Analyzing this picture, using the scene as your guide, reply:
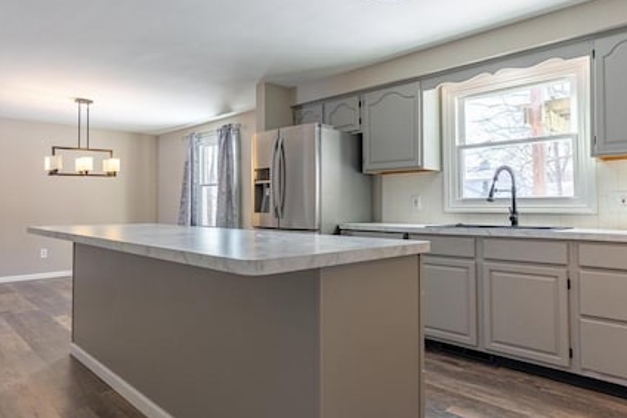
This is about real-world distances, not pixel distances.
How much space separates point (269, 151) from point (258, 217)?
0.67 meters

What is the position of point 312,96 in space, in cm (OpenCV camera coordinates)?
(-2, -114, 447)

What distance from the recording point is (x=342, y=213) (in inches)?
156

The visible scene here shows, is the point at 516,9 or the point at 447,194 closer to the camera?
the point at 516,9

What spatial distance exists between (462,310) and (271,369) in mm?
1993

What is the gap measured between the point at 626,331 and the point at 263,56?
305 cm

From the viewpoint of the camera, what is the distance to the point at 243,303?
1.71m

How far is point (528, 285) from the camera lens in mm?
2908

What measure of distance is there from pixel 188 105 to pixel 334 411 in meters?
4.51

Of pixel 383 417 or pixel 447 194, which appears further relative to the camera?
pixel 447 194

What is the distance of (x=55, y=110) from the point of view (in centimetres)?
528

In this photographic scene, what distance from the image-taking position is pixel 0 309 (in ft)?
14.1

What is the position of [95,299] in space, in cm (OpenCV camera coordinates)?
(-144, 59, 285)

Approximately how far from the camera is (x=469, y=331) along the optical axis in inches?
125

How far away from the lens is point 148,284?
2292 millimetres

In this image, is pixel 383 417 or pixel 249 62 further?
pixel 249 62

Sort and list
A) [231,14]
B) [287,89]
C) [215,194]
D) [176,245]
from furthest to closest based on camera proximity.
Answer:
1. [215,194]
2. [287,89]
3. [231,14]
4. [176,245]

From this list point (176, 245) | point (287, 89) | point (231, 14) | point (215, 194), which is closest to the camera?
point (176, 245)

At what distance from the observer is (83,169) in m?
4.56

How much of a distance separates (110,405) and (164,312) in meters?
0.64

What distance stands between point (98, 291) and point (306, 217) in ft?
5.76

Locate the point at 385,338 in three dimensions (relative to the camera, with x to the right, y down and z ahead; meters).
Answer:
(0.25, 0.47, 1.66)

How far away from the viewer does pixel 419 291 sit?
183cm
